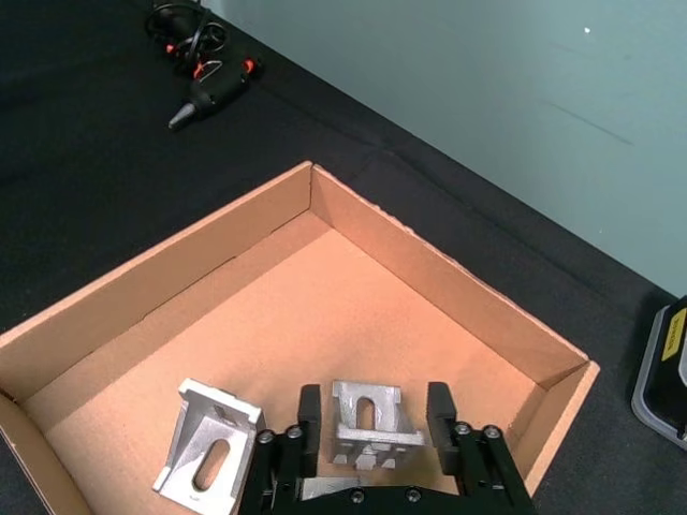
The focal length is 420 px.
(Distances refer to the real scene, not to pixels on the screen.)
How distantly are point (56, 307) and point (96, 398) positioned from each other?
0.049 metres

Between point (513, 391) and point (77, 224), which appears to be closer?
point (513, 391)

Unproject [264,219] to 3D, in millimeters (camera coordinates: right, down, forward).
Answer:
(-49, -25, 266)

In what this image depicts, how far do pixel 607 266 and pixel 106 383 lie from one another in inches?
12.77

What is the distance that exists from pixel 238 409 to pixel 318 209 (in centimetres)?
15.8

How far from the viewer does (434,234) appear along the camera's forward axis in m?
0.301

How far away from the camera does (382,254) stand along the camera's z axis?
26.9cm

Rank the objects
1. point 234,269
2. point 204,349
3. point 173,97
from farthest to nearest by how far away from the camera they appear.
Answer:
point 173,97, point 234,269, point 204,349

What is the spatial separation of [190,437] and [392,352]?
0.111 metres

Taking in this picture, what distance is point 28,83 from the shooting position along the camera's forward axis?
357 mm

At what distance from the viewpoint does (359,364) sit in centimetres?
23.0

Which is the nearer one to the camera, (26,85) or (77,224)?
(77,224)

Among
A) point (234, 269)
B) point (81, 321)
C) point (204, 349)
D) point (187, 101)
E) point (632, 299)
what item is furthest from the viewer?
point (187, 101)

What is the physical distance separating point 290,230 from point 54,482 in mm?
179

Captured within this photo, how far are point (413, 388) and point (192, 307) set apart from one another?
13.1 cm

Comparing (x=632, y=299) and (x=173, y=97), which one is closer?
(x=632, y=299)

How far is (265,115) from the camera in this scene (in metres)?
0.366

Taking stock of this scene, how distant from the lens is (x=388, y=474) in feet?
0.647

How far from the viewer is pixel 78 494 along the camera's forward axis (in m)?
0.176

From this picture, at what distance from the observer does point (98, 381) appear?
208 millimetres

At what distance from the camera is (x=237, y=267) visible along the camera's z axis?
26.0cm

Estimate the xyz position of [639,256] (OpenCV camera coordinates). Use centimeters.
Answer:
(39.9, -0.2, 56.4)

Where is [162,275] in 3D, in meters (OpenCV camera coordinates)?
(-0.096, 0.009, 0.225)
